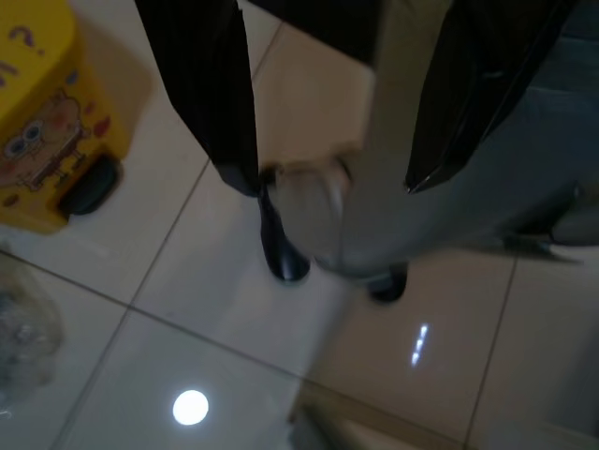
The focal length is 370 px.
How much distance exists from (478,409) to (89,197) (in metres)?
0.724

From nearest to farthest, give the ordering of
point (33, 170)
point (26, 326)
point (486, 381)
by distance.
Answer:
point (33, 170)
point (26, 326)
point (486, 381)

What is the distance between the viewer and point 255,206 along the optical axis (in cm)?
63.1

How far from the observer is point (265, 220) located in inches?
23.03

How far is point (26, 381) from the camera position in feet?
1.672

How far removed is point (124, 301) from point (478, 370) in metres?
0.612

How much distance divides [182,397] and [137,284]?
0.615 ft

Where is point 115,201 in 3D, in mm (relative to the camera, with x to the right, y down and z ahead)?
(-293, -48, 586)

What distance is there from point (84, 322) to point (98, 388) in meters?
0.099

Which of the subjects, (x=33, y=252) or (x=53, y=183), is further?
(x=33, y=252)

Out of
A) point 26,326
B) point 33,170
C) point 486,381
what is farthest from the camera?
point 486,381

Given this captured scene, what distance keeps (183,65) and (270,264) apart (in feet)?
1.794

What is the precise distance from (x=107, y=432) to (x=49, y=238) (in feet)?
0.990

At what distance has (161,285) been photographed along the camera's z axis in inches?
23.08

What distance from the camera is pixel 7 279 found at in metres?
0.497

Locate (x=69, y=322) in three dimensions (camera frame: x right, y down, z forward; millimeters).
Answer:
(-342, 136, 547)

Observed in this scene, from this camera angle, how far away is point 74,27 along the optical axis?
33.7cm

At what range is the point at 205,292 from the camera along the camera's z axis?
0.598 meters

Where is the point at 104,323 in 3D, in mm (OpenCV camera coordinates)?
(-297, 140, 559)

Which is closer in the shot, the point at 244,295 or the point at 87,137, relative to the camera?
the point at 87,137

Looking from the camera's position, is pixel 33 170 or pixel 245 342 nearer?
pixel 33 170

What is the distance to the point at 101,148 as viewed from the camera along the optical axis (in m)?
0.513

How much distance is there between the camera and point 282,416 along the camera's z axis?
591 millimetres
